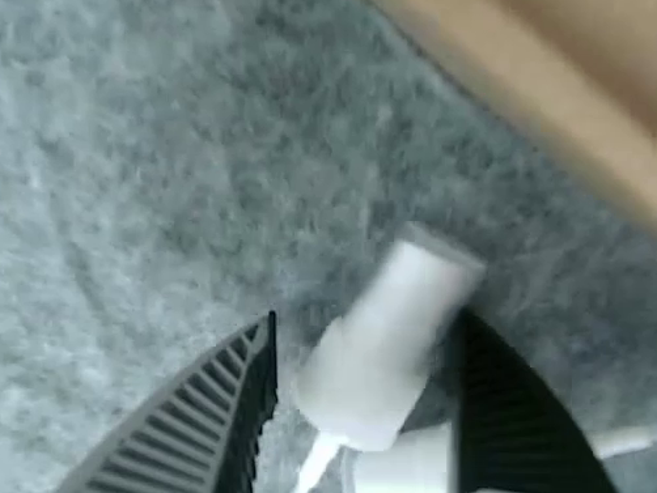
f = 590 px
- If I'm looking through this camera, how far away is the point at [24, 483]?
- Approximately 7.2 in.
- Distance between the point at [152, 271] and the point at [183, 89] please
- Approximately 1.9 in.
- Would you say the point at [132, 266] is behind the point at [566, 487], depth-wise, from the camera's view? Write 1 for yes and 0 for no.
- 1
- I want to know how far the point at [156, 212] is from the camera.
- Approximately 6.1 in.
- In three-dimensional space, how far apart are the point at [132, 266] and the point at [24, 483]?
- Approximately 3.2 in.
